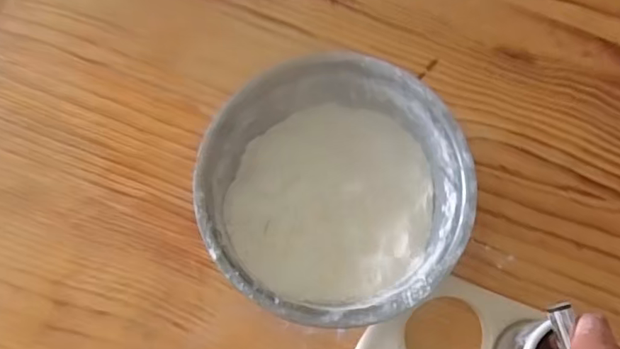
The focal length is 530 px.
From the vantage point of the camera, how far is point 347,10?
1.841 ft

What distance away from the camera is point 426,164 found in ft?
1.576

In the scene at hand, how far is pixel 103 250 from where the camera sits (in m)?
0.482

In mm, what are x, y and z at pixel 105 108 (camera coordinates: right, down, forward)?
(-197, -63, 522)

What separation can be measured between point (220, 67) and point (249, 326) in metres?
0.255

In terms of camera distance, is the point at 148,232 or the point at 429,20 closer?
the point at 148,232

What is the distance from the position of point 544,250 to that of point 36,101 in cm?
50.1

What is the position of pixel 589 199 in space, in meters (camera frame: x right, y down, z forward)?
(0.275, 0.025, 0.510)

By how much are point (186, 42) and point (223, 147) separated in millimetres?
167

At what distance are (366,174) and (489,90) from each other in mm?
163

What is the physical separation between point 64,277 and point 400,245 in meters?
0.295

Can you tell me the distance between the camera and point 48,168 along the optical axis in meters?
0.497

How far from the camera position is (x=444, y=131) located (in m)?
0.447

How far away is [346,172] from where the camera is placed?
49.2 cm

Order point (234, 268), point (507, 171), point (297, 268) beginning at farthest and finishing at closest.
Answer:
point (507, 171), point (297, 268), point (234, 268)

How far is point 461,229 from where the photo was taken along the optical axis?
416 millimetres

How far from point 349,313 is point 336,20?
1.021 ft

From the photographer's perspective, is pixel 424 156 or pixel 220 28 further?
pixel 220 28

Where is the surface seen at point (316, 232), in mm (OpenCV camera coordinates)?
(6, 51, 468)

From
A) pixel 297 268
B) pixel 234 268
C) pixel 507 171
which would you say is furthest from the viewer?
pixel 507 171

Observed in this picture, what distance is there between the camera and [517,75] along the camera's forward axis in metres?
0.539

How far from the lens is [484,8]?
0.549 meters
